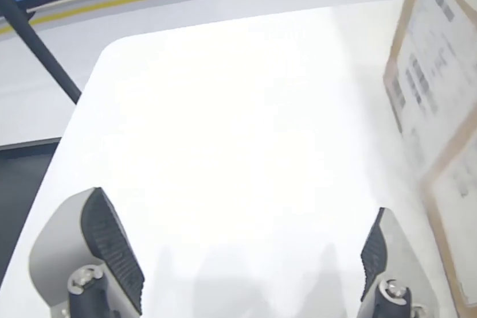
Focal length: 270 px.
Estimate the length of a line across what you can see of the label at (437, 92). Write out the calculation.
True span: about 9.9 cm
Edges: (414, 164), (464, 13)
Span in the image = sqrt((464 - 414)^2 + (164 - 13)^2) = 159 px
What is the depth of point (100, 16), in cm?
183.8
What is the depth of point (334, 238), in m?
0.19
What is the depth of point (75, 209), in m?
0.09
